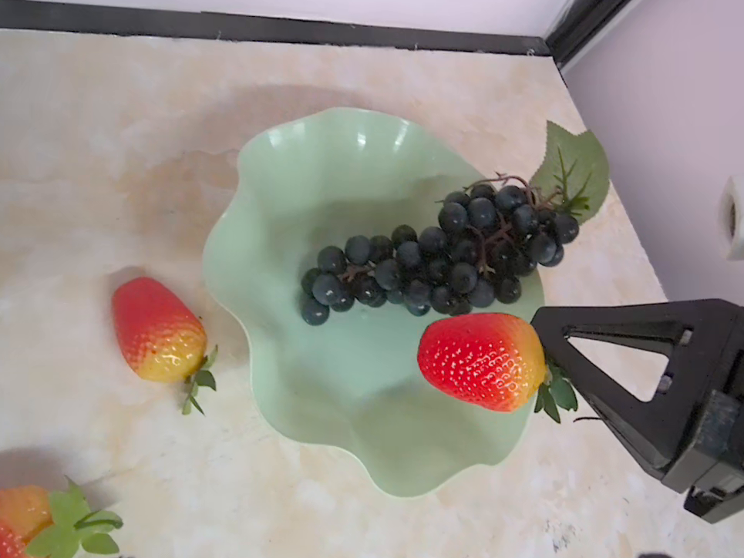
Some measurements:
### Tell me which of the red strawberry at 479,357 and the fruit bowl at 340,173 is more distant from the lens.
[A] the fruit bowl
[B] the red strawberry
A

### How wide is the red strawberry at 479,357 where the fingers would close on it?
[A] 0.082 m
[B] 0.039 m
B

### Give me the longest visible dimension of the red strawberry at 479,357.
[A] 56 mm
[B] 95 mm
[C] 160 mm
A

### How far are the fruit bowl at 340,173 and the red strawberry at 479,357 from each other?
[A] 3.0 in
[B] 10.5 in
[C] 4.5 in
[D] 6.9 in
D

